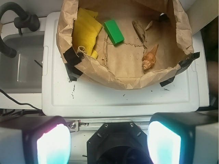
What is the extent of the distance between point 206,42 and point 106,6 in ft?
0.96

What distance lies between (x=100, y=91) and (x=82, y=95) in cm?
4.8

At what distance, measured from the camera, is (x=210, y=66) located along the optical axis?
0.920ft

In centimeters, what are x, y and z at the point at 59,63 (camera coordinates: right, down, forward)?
(-11.6, -5.3, 29.3)

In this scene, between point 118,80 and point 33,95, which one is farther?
point 33,95

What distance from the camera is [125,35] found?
297mm

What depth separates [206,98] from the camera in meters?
0.28

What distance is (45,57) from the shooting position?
0.964ft

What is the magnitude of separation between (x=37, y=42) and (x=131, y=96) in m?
0.34

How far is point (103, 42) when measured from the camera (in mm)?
292

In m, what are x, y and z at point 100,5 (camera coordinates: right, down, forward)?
(-0.008, -0.193, 0.269)

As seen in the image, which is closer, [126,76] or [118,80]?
[118,80]

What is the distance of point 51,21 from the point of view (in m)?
0.30

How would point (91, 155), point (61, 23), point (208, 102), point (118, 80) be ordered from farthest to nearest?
point (208, 102) > point (91, 155) > point (61, 23) > point (118, 80)

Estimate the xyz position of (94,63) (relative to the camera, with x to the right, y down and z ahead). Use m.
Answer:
(-0.014, -0.030, 0.167)

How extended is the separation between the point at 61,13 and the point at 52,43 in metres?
0.13

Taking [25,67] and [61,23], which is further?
[25,67]

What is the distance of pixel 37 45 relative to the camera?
0.37 m

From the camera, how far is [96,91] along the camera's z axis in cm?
28.4

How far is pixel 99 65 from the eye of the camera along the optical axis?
165 millimetres

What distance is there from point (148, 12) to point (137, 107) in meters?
0.25

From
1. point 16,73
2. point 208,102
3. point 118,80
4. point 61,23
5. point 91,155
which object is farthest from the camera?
point 16,73

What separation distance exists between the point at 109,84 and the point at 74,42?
0.16 m
